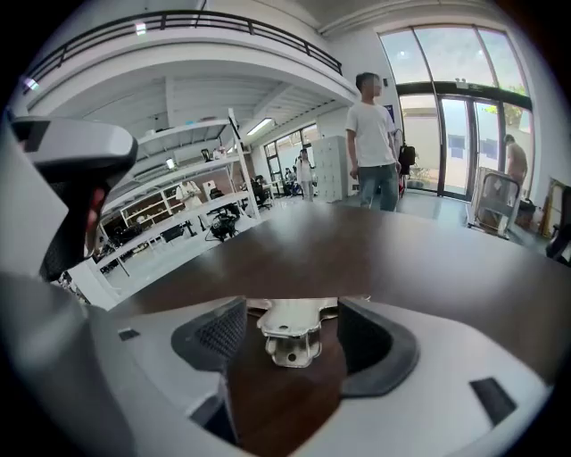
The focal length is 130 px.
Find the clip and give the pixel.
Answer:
(291, 332)

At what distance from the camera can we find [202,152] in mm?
1253

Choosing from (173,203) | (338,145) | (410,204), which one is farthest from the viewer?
(173,203)

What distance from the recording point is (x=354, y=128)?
1.01 m

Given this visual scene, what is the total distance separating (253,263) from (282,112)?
4543mm

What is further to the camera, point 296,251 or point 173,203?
point 173,203

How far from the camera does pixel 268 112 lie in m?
2.94

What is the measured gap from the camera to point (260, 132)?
4673 millimetres

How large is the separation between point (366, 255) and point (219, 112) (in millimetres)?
3837

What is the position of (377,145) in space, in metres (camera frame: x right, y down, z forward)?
(0.828, -0.789, 0.971)

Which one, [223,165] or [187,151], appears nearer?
[223,165]

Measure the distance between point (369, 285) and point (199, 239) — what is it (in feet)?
6.37

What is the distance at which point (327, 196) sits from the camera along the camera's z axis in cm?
403.2

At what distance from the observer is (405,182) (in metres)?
2.63

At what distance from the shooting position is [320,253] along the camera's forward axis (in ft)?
0.85

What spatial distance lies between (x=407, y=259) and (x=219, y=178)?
6905 millimetres

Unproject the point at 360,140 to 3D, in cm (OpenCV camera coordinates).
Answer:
(69.1, -85.2, 103.2)

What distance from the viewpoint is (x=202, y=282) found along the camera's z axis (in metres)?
0.25
